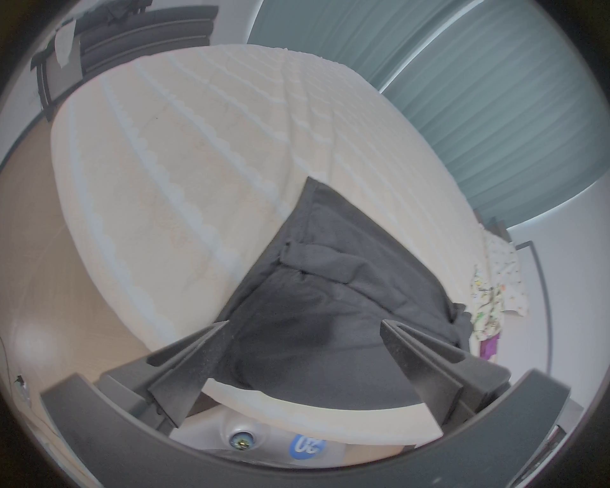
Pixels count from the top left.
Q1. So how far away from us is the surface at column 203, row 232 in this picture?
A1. 13.0 cm

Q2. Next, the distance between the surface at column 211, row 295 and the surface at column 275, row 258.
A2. 6.3 cm

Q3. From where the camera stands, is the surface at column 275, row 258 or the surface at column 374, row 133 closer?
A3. The surface at column 275, row 258

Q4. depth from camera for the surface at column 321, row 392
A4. 11.6 cm

